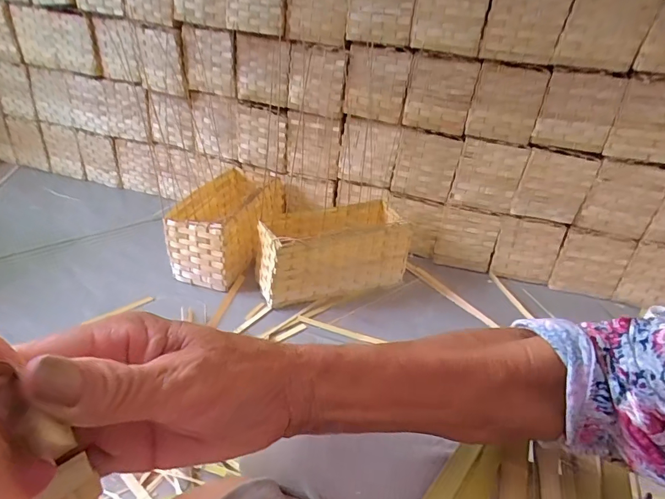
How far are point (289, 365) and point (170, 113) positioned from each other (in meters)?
1.534

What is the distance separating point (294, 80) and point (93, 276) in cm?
87.1

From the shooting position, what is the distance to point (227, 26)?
1435 mm

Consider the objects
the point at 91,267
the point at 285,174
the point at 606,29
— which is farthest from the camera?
the point at 285,174

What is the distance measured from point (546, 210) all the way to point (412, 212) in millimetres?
392

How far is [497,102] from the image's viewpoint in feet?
3.782

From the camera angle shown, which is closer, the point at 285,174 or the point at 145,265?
the point at 145,265

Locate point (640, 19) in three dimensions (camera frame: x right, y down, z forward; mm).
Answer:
(689, -514, 936)

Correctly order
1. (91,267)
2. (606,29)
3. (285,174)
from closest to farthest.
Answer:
(606,29)
(91,267)
(285,174)

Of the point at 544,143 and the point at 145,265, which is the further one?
the point at 145,265

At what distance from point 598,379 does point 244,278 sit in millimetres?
1174

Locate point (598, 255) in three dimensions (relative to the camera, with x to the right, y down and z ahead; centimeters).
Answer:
(78.5, 1.9, 123.3)

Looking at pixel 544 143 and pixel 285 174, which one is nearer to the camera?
pixel 544 143

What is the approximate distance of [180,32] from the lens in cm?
143.2

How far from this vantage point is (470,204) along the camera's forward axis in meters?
1.301

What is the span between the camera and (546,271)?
130.6 cm

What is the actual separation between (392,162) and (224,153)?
62.8 centimetres

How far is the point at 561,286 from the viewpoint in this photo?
1.296m

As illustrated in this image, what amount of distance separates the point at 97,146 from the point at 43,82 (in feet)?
1.057

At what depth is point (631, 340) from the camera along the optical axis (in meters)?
0.243

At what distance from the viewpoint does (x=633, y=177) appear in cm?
111.6

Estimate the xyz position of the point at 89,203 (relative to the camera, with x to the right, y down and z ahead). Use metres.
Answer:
(-0.996, -0.188, 1.715)

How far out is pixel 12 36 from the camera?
5.517 feet
